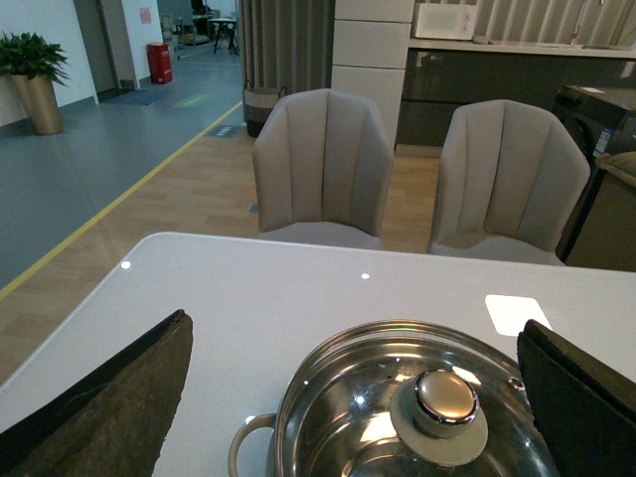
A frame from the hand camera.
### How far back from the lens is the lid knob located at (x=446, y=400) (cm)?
27.4 centimetres

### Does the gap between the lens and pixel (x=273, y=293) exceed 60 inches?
no

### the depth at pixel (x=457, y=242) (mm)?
1434 millimetres

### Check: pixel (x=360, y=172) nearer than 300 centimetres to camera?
yes

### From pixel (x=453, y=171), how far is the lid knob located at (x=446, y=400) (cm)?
117.0 centimetres

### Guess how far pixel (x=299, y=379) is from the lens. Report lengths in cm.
35.1 centimetres

